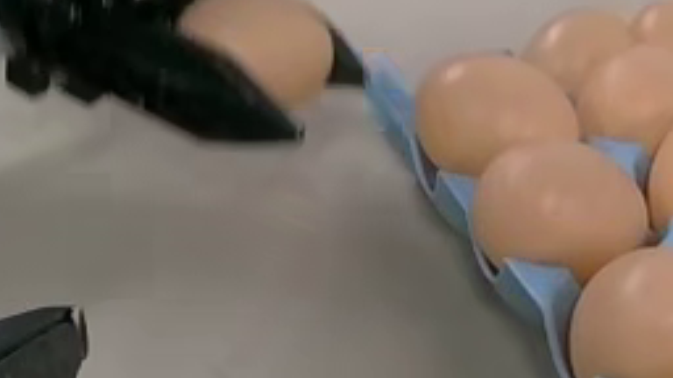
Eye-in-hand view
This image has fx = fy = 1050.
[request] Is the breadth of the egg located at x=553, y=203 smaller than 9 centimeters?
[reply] Yes
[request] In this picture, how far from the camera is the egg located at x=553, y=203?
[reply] Around 27.2 centimeters.
